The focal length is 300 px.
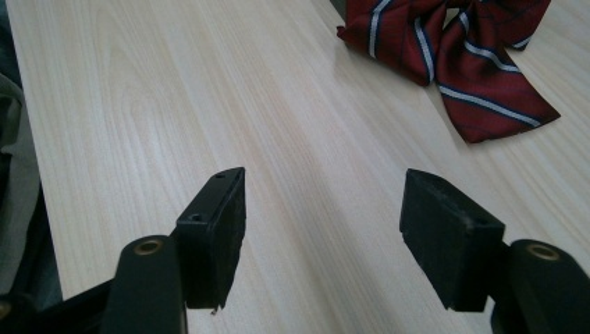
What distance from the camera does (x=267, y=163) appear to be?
18.6 centimetres

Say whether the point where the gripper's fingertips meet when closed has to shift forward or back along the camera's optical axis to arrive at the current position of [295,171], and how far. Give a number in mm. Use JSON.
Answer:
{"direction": "forward", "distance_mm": 71}

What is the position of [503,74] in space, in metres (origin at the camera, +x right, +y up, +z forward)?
(0.133, 0.059, 0.192)

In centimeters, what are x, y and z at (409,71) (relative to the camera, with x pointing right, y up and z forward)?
(7.3, 6.0, 19.0)

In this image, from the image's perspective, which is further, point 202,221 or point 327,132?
point 327,132

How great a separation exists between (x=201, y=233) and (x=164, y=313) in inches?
0.83

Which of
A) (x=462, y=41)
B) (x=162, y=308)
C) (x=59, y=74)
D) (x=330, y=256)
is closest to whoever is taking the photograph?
(x=162, y=308)

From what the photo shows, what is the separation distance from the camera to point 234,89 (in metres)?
0.204

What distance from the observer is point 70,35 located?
0.745ft

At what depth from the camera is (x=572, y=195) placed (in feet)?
0.566

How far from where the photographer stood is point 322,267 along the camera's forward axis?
16.5 centimetres

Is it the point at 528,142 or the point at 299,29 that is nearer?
the point at 528,142

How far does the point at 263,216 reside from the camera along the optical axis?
176 mm

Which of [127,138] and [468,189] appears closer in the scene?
[468,189]

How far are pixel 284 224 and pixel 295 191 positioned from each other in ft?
0.068

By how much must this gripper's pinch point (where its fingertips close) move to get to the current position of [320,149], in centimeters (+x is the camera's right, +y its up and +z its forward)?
(0.7, 1.7, 7.5)

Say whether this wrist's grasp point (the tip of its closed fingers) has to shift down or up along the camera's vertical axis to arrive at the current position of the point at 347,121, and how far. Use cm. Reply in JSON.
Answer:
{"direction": "up", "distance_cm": 3.5}

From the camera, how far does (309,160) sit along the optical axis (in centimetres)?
18.5

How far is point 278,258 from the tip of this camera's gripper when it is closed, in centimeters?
7.3

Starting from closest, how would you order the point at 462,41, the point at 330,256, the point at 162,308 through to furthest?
the point at 162,308, the point at 330,256, the point at 462,41

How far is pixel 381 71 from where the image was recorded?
203 millimetres

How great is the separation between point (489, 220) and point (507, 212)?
0.128 meters

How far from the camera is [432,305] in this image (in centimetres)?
15.7

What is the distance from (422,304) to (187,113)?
180 mm

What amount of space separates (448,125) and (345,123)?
0.064m

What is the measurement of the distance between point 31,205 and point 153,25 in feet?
0.585

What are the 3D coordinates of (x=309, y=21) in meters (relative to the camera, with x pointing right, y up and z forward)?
(0.011, 0.105, 0.218)
